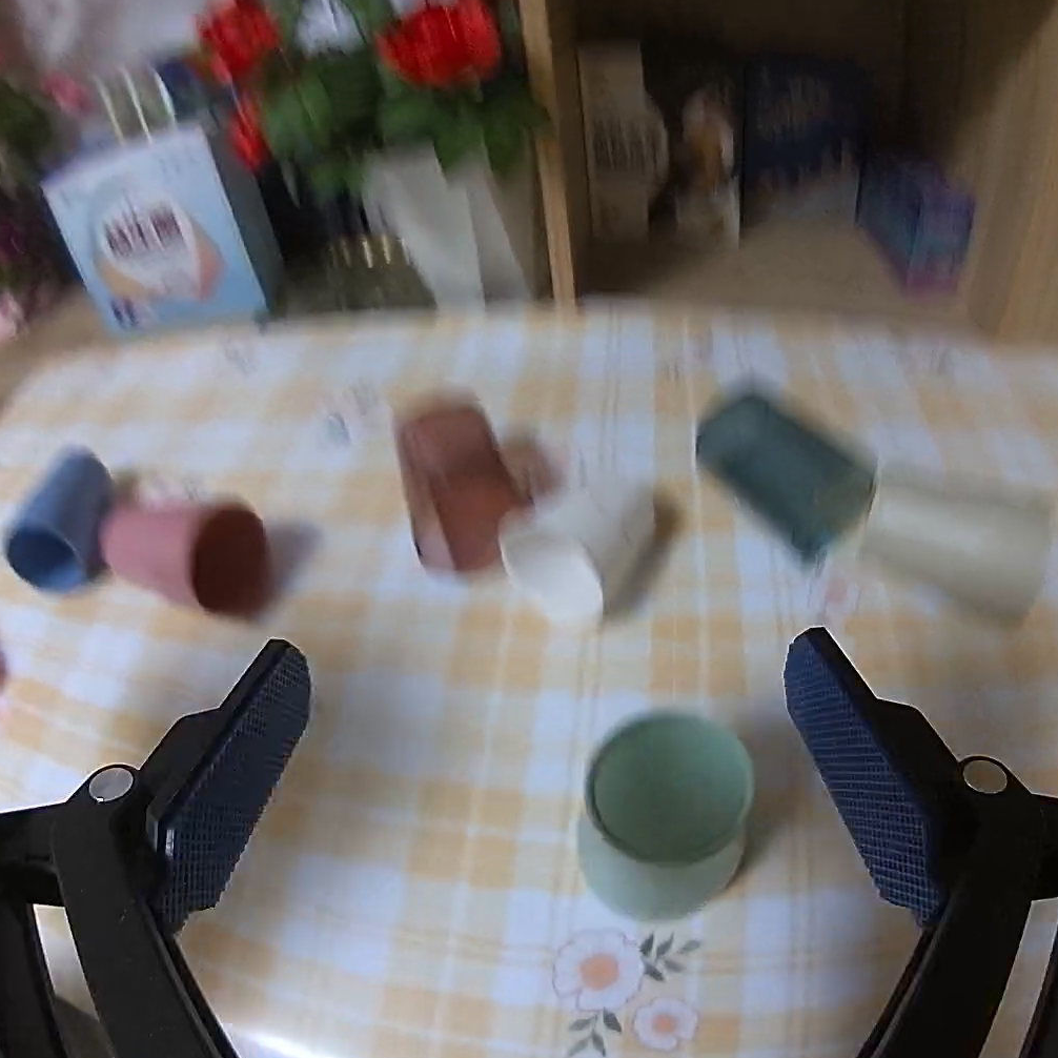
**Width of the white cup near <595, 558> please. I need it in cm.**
8.2cm

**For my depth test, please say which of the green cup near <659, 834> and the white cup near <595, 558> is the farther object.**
The white cup

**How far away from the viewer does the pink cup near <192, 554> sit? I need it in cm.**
32.6cm

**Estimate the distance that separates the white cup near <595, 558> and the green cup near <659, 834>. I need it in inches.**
6.0in

